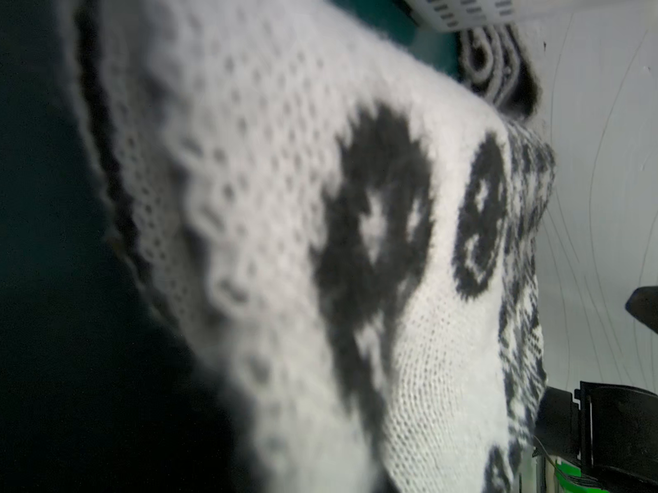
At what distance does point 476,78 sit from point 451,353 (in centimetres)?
21.5

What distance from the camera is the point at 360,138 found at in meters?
0.064

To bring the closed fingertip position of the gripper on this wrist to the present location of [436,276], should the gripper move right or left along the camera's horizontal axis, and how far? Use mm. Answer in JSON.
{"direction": "right", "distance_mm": 42}

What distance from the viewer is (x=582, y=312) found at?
51.3 cm

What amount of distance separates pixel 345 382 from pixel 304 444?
1.5 centimetres

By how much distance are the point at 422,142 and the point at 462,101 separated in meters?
0.039

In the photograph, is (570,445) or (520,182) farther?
(570,445)

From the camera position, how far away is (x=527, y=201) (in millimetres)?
181

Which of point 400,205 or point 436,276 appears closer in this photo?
point 400,205

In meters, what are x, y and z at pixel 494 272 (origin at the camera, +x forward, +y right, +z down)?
(0.140, 0.081, 0.012)

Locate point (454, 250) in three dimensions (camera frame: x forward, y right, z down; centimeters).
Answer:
(10.9, 4.9, 0.1)

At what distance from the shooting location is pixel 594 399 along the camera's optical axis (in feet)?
0.973

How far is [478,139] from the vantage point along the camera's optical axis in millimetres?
114

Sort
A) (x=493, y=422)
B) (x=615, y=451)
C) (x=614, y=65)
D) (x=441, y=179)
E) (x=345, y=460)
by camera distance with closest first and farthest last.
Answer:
(x=345, y=460), (x=441, y=179), (x=493, y=422), (x=615, y=451), (x=614, y=65)

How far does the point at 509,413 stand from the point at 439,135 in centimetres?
16.3

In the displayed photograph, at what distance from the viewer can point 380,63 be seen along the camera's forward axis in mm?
68

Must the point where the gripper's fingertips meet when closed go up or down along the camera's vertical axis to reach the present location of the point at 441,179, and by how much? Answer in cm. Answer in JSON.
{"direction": "up", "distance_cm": 7.0}

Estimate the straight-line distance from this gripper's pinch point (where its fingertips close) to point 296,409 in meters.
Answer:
0.041

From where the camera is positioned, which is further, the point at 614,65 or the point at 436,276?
the point at 614,65

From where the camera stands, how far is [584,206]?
1.587ft

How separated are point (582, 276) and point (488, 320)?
516mm

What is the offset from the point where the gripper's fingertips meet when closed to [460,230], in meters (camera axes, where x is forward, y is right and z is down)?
(0.014, 0.054, -0.055)

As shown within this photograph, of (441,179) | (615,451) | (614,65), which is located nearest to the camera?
(441,179)

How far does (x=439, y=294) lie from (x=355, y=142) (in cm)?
6.7

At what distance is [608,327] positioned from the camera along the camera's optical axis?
1.615 feet

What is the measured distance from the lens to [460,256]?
11.3cm

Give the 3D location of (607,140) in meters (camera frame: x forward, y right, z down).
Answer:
(0.451, 0.442, -0.159)
